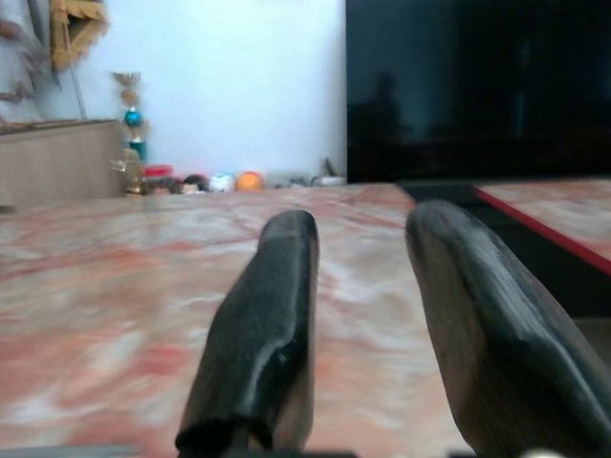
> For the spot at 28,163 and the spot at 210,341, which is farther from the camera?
The spot at 28,163
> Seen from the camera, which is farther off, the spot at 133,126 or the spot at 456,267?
The spot at 133,126
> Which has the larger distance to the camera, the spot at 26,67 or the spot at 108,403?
The spot at 26,67
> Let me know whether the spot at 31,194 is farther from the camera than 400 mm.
Yes
